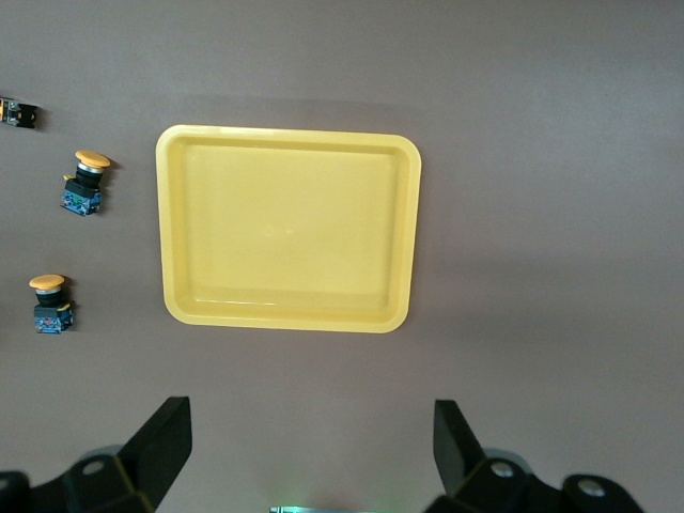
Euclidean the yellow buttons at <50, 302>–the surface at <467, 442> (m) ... 0.63
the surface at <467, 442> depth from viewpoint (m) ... 0.12
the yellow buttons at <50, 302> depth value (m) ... 0.57
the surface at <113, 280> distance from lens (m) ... 0.58
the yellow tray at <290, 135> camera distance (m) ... 0.52
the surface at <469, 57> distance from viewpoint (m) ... 0.51
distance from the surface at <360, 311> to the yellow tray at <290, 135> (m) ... 0.26
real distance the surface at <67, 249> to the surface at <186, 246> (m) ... 0.17
